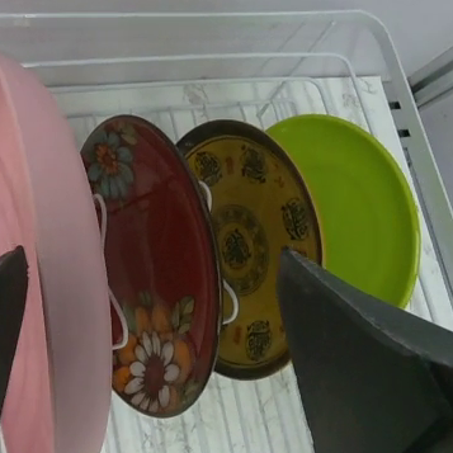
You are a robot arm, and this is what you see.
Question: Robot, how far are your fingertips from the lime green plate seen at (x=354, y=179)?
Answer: 178 mm

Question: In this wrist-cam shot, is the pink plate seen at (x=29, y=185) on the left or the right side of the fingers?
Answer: left

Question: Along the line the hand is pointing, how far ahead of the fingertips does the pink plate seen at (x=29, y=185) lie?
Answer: 16 mm

